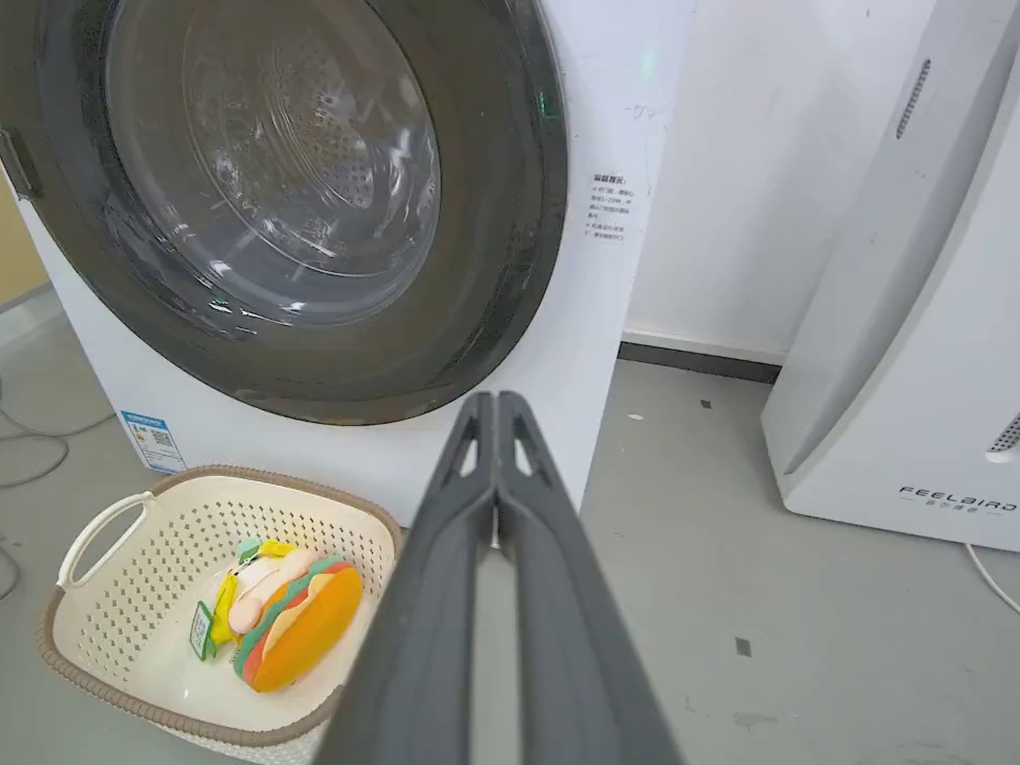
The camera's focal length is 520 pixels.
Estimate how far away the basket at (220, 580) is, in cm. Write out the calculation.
Physical size ≈ 25.2 cm
Edge pixels: (160, 727), (266, 472)
Size in pixels = √((266 - 160)² + (727 - 472)²) = 276 px
Depth = focal length × physical size / size in pixels = 520 × 25.2 / 276 = 47.5 cm
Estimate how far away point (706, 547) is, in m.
0.707
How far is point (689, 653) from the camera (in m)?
0.592
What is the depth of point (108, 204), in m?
0.470
